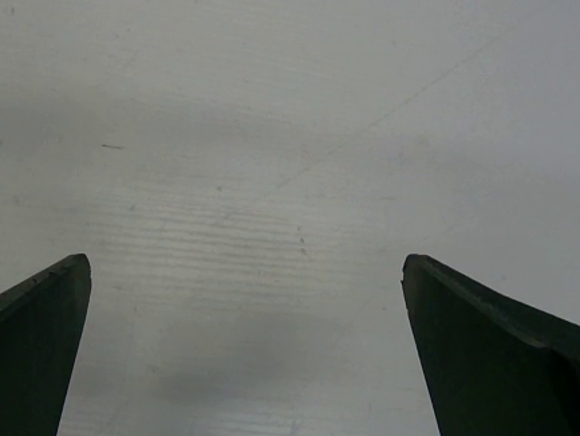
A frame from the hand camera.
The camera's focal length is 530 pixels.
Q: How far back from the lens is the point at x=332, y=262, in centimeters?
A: About 24.3 cm.
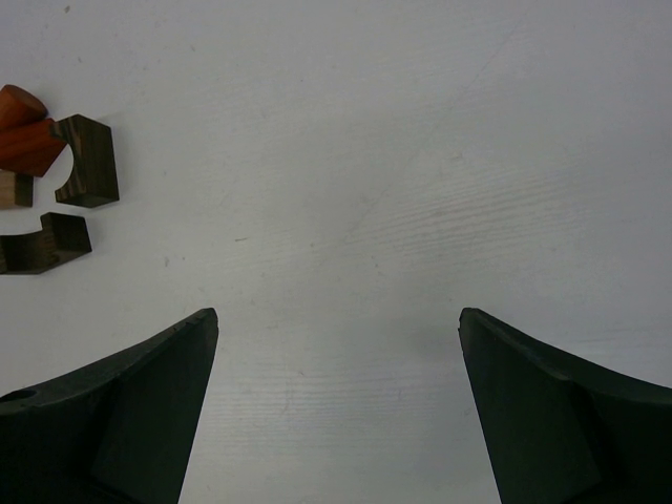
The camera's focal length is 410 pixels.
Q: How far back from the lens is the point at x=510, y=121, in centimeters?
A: About 23.4 cm.
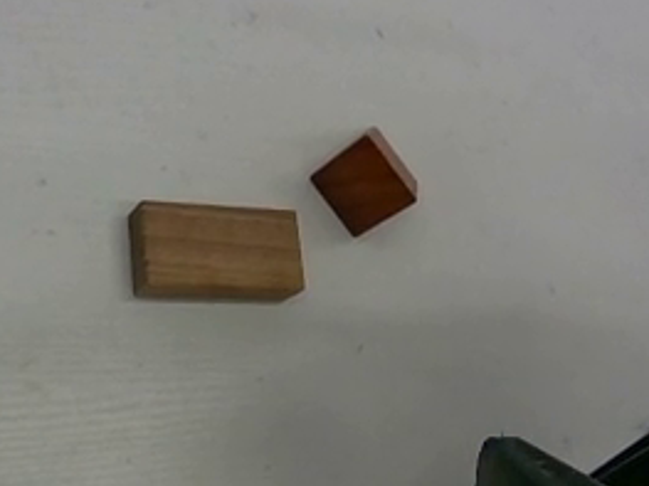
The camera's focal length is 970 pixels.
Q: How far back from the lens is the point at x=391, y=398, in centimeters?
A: About 36.8 cm.
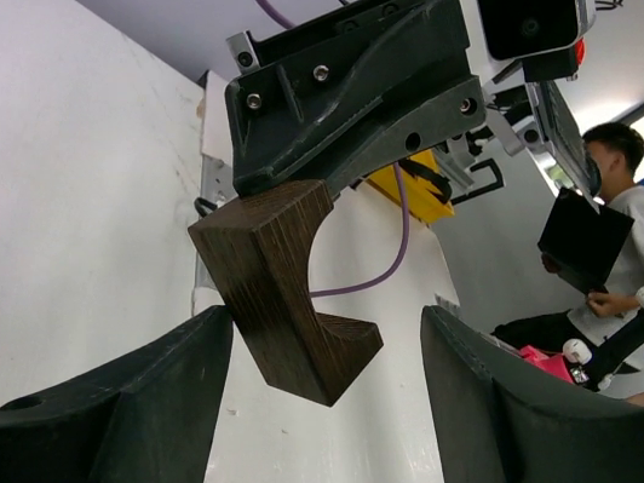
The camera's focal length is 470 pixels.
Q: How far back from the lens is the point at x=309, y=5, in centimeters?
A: About 72.7 cm.
